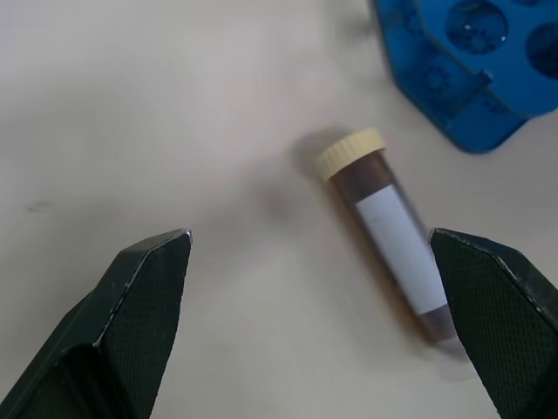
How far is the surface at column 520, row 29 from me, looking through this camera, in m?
0.150
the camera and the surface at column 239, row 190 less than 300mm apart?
yes
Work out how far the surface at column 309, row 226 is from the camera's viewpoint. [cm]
17.2
